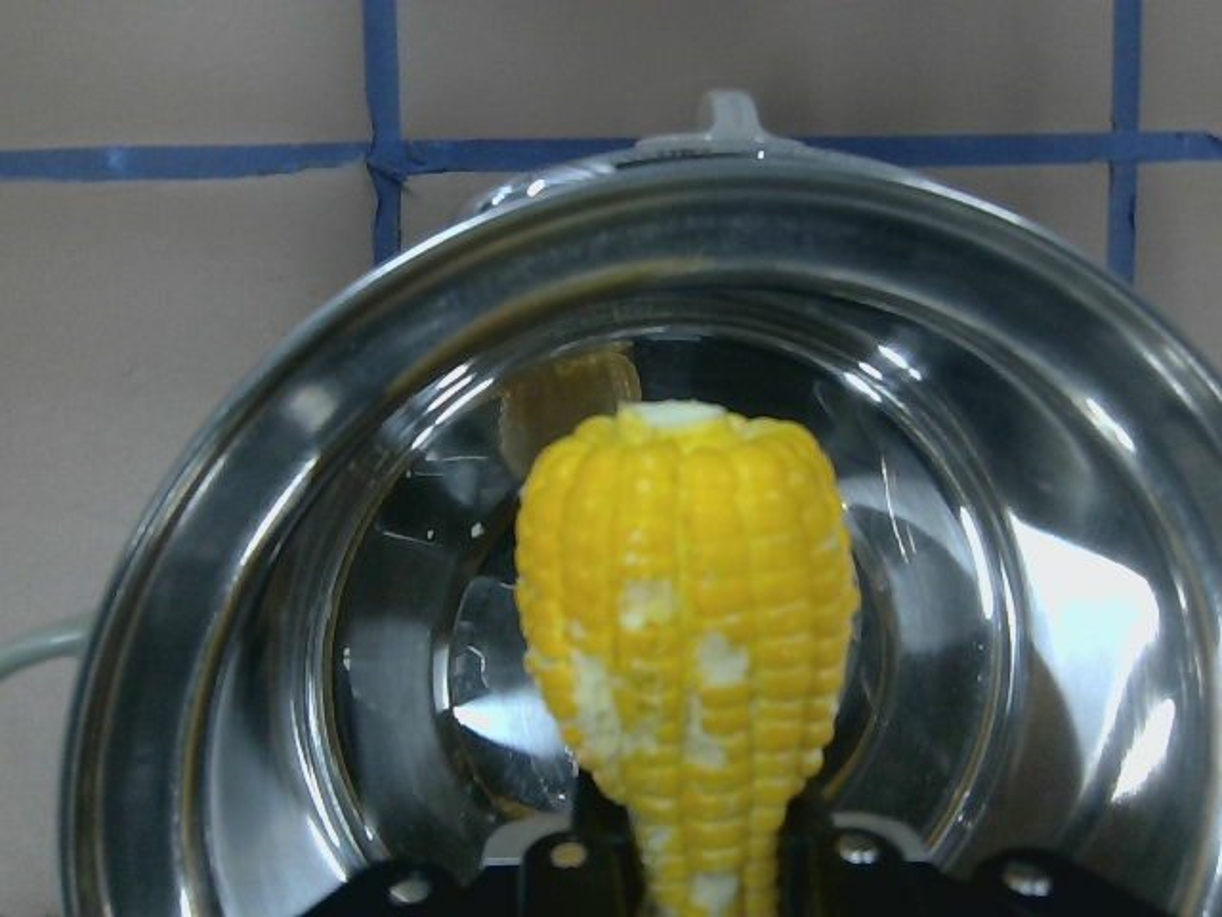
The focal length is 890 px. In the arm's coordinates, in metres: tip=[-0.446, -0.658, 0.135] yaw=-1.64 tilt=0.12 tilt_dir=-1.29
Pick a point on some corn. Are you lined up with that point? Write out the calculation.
Corn: at (684, 591)
Going straight down, the gripper lands at: (684, 779)
Offset right in the picture ≈ -0.006 m
Offset up in the picture ≈ 0.042 m
Picture right, in the arm's axes = (cos(yaw), sin(yaw)) = (cos(-1.64), sin(-1.64)) = (-0.069, -0.998)
Picture up, in the arm's axes = (-sin(yaw), cos(yaw)) = (0.998, -0.069)
Move = offset right * picture right + offset up * picture up = -0.006 * (-0.069, -0.998) + 0.042 * (0.998, -0.069) = (0.042, 0.003) m
New position = tip + move = (-0.446, -0.658) + (0.042, 0.003) = (-0.404, -0.655) m
Length of the move = sqrt(0.042^2 + 0.003^2) = 0.042 m
Lined up (within 0.02 m)? 0.042 >= 0.02, so no
